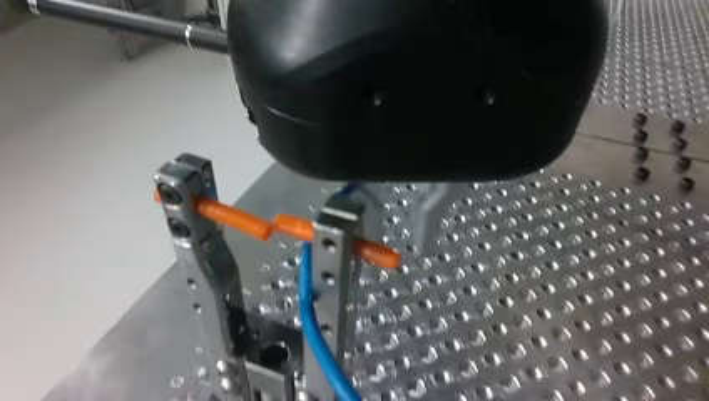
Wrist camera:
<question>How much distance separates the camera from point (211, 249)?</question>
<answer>8.7 cm</answer>
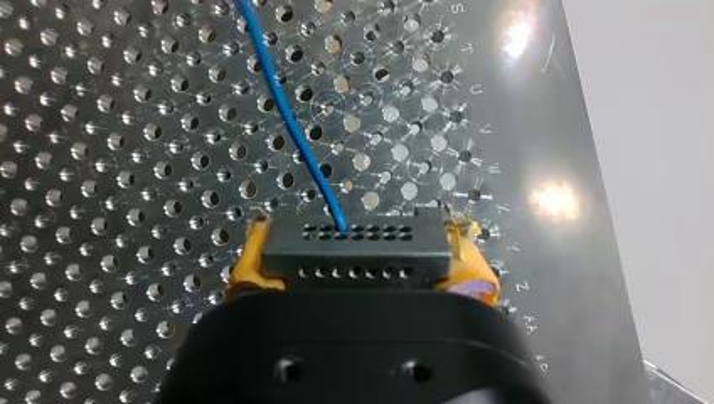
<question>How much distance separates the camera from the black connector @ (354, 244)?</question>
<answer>11.2 cm</answer>
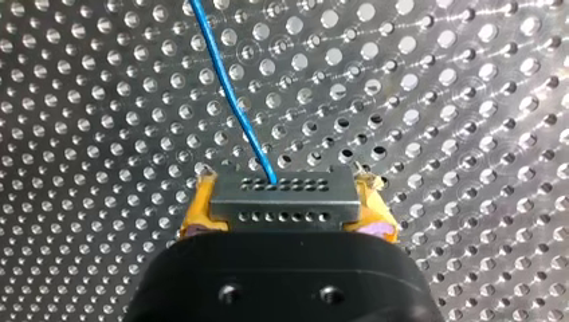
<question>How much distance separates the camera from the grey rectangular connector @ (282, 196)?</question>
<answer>11.0 cm</answer>
